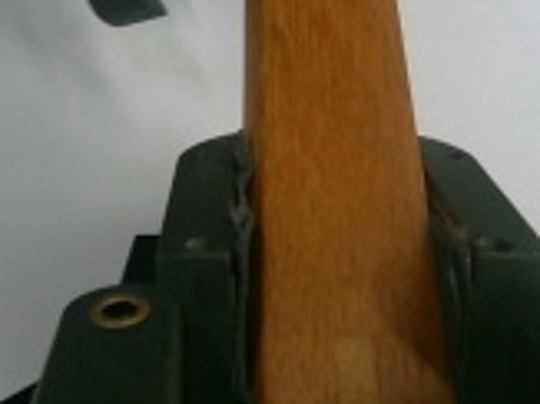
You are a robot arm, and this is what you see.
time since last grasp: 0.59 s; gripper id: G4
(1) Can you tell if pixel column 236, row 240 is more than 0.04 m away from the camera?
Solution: Yes
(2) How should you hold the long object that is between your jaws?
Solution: Squeeze its flat sides evenly
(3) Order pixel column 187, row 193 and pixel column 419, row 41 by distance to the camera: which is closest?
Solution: pixel column 187, row 193
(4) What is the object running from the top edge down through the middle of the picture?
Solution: A piece of wood
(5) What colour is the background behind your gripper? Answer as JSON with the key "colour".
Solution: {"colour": "light grey"}
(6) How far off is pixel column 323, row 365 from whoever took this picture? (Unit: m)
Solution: 0.081
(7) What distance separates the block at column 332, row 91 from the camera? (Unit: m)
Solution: 0.099
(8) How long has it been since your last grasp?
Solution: 0.59 s
